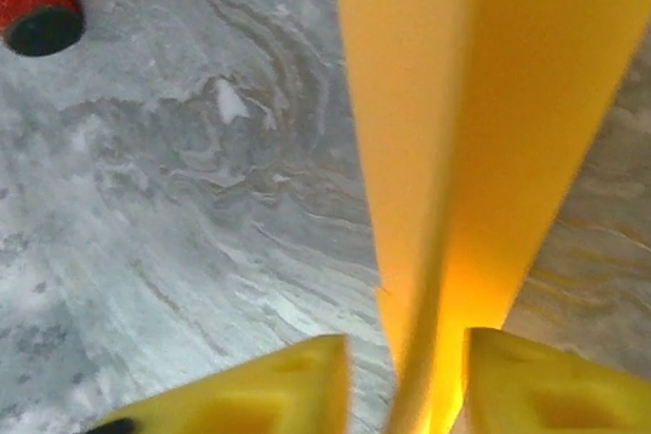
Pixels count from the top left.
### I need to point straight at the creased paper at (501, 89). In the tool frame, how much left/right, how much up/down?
In gripper coordinates, pointing the fingers straight at the creased paper at (501, 89) calls for a shift of 1.9 cm right and 3.4 cm up.

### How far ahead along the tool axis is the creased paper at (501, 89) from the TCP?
3.7 cm or so.

